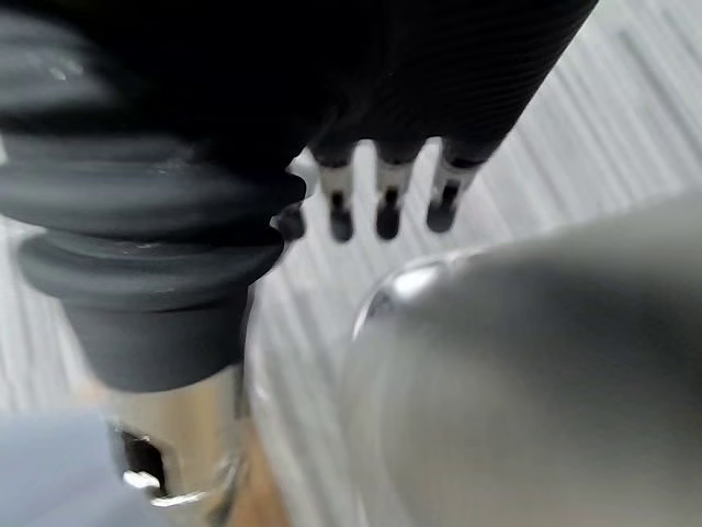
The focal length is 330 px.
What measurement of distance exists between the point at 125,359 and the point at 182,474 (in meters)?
0.034

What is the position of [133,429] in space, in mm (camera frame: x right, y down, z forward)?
(-43, 31, 67)

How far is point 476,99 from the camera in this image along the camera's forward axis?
77mm

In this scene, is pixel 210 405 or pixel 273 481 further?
pixel 273 481

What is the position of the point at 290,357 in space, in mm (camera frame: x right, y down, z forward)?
(-112, 168, 689)

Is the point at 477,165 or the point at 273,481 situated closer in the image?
the point at 477,165

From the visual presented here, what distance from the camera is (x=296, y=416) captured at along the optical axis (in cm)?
67.2

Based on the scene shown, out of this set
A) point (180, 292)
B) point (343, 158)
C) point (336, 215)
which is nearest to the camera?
point (180, 292)

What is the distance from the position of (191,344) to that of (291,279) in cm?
64.9

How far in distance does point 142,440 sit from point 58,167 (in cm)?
5.4

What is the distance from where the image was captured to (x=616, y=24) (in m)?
0.583

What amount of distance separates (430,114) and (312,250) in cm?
62.1

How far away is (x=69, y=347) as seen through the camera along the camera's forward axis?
87.1cm

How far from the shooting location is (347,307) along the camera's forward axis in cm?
66.3

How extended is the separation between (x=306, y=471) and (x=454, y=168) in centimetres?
69.1

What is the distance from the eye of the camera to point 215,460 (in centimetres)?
8.4

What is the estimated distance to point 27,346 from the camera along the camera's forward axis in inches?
36.39

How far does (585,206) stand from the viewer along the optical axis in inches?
22.22

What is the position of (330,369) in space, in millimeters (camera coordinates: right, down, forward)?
(-26, 185, 660)

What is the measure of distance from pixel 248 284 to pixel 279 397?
678 mm

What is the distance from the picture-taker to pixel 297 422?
671 mm

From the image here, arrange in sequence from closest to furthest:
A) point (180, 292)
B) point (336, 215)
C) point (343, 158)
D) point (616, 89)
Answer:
point (180, 292), point (343, 158), point (336, 215), point (616, 89)

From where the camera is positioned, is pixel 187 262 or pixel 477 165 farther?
pixel 477 165
